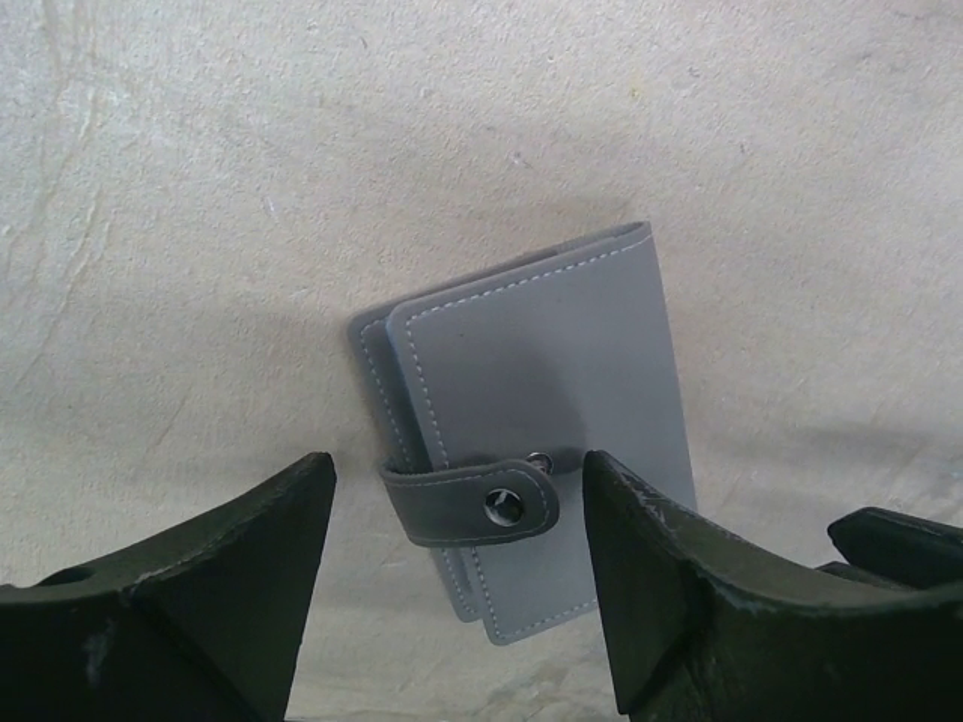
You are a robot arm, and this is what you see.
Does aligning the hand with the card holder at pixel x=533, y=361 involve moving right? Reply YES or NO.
YES
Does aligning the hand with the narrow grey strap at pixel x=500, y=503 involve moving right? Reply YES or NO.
YES
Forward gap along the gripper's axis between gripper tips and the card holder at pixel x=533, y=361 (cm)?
~1.6 centimeters
